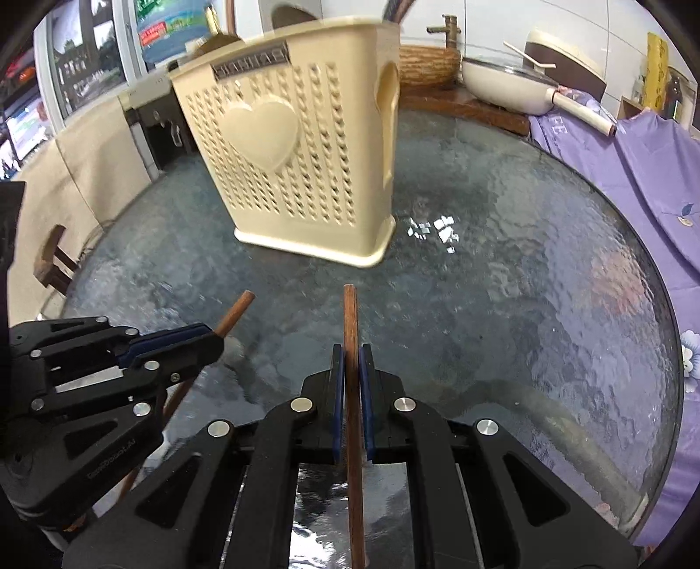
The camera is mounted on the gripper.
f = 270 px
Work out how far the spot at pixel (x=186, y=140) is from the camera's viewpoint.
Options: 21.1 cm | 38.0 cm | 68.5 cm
68.5 cm
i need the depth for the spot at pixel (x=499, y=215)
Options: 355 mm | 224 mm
224 mm
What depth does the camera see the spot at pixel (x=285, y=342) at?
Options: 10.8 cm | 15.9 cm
15.9 cm
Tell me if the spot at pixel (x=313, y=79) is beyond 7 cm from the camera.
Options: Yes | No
Yes
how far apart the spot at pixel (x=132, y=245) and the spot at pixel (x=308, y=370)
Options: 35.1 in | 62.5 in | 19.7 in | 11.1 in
11.1 in
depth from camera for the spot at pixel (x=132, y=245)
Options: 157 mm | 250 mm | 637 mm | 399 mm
250 mm
